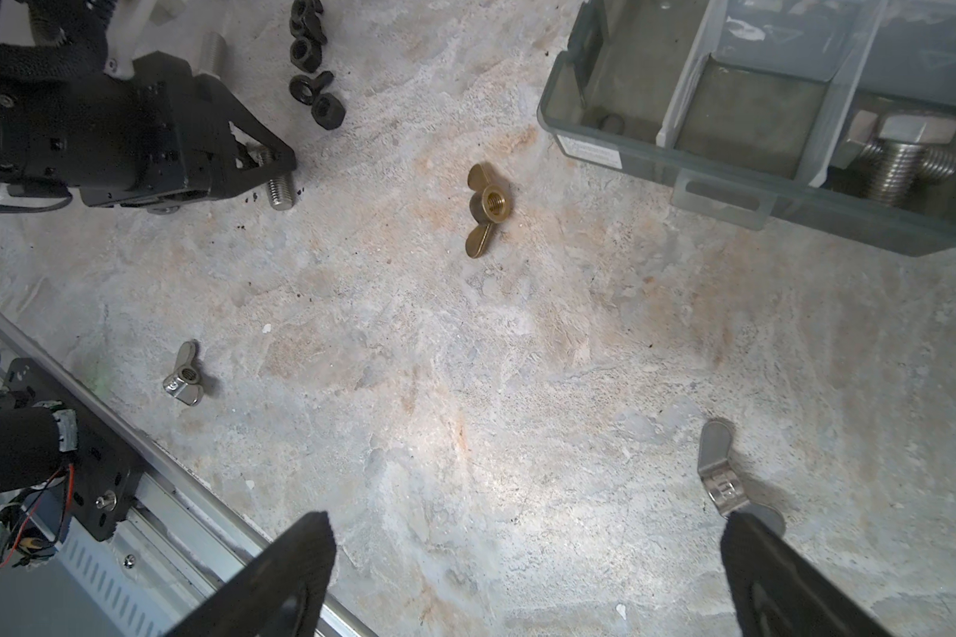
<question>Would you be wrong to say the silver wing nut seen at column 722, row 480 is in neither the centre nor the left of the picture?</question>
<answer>No.</answer>
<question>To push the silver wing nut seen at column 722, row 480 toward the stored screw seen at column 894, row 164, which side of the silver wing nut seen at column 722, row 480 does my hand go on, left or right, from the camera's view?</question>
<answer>Left.</answer>
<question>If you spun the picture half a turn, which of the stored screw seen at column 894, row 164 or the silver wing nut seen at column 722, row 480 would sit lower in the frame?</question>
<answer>The stored screw.</answer>
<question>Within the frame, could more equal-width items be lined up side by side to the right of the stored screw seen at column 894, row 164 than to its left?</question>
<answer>No.</answer>
